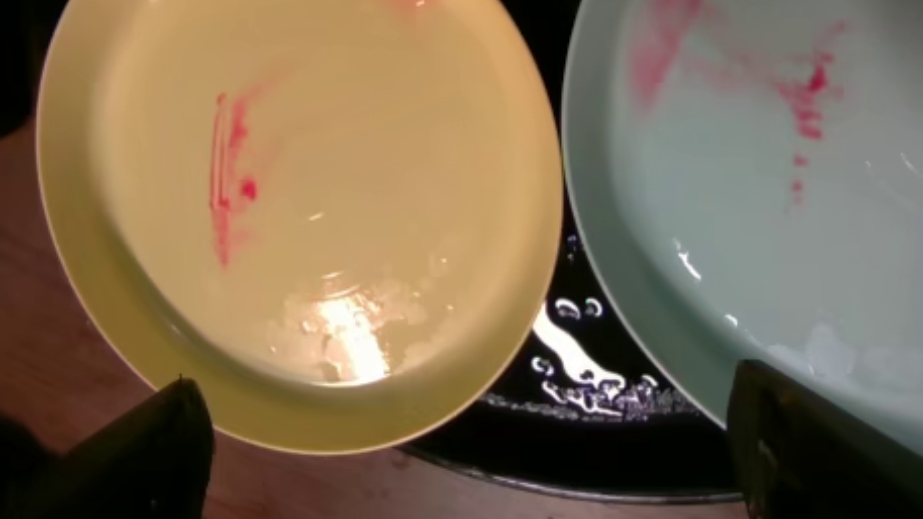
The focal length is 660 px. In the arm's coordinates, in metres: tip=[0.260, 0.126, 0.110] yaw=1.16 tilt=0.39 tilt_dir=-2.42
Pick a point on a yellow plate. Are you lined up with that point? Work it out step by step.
Yellow plate: at (295, 146)
Going straight down, the gripper lands at: (574, 226)
Gap right in the image ~ -0.097 m
Gap up in the image ~ 0.012 m
Image right, in the arm's axes = (cos(yaw), sin(yaw)) = (cos(1.16), sin(1.16)) = (0.399, 0.917)
Image up, in the arm's axes = (-sin(yaw), cos(yaw)) = (-0.917, 0.399)
Move = gap right * image right + gap up * image up = -0.097 * (0.399, 0.917) + 0.012 * (-0.917, 0.399) = (-0.050, -0.084) m
New position = tip + move = (0.260, 0.126) + (-0.050, -0.084) = (0.210, 0.042) m
Distance to move = sqrt((-0.050)**2 + (-0.084)**2) = 0.098 m
Lined up (within 0.02 m)? 0.098 >= 0.02, so no
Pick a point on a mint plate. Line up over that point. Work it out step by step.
Mint plate: at (861, 128)
Going straight down, the gripper lands at: (574, 226)
Gap right in the image ~ 0.068 m
Gap up in the image ~ 0.029 m
Image right, in the arm's axes = (cos(yaw), sin(yaw)) = (cos(1.16), sin(1.16)) = (0.399, 0.917)
Image up, in the arm's axes = (-sin(yaw), cos(yaw)) = (-0.917, 0.399)
Move = gap right * image right + gap up * image up = 0.068 * (0.399, 0.917) + 0.029 * (-0.917, 0.399) = (0.001, 0.074) m
New position = tip + move = (0.260, 0.126) + (0.001, 0.074) = (0.261, 0.200) m
Distance to move = sqrt(0.001**2 + 0.074**2) = 0.074 m
Lined up already (within 0.02 m)? 0.074 >= 0.02, so no
